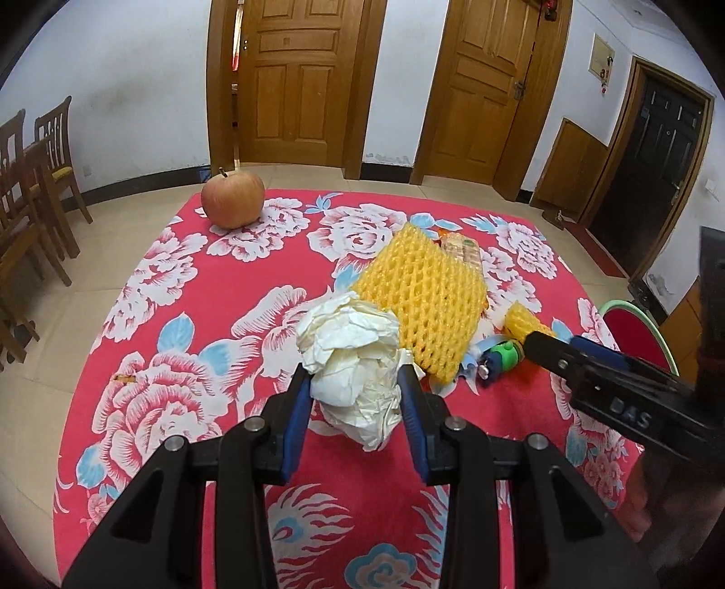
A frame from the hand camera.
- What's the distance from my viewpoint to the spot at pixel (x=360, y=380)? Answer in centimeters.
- Somewhere near 9.8 cm.
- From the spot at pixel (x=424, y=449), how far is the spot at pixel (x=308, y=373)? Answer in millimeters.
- 52 mm
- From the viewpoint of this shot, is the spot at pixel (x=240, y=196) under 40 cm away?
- Yep.
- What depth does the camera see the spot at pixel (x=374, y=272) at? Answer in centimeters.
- It's roughly 16.4 cm from the lens.
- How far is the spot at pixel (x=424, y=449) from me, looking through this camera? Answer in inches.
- About 2.8 in.
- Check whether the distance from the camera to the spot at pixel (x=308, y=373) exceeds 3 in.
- Yep.
